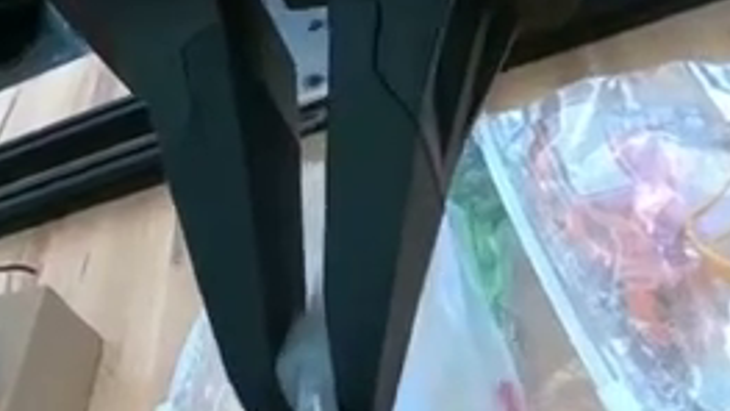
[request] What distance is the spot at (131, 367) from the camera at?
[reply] roughly 16.4 inches
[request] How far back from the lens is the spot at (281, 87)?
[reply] roughly 5.4 inches
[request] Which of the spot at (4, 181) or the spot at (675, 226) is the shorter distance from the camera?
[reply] the spot at (675, 226)
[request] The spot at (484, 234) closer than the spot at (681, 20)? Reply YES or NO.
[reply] YES
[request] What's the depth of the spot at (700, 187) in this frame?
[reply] roughly 14.3 inches
